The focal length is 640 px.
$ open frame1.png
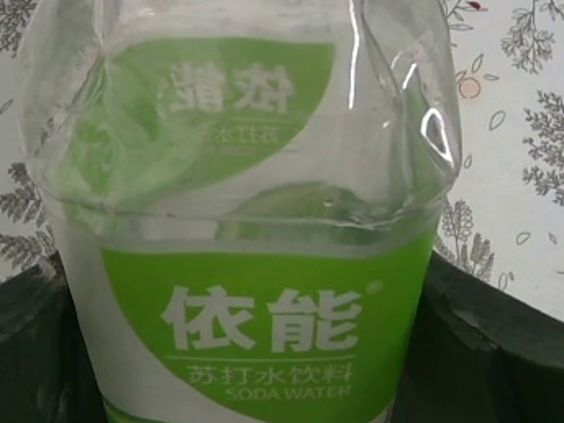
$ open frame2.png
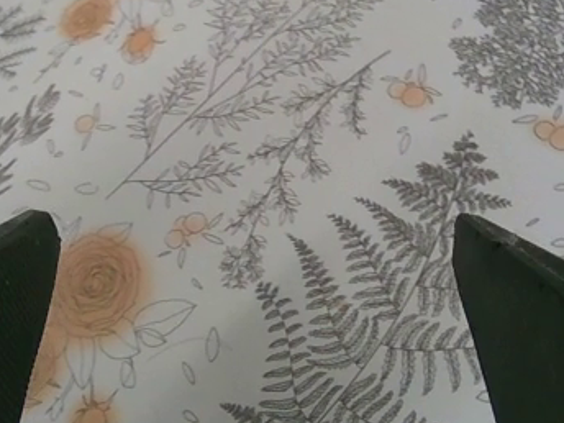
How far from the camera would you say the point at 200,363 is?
24.7 cm

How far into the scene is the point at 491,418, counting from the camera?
22.4 cm

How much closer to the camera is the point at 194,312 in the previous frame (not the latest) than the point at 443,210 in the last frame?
18.3 cm

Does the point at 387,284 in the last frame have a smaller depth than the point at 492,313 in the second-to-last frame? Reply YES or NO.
NO

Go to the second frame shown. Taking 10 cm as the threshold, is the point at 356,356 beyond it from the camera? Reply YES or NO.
YES

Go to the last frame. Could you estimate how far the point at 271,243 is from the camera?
25.8 cm

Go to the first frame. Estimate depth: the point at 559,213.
21.8 cm

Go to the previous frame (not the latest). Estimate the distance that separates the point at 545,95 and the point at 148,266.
19.3 cm

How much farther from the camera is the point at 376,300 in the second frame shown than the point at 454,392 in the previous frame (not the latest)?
15.9 cm

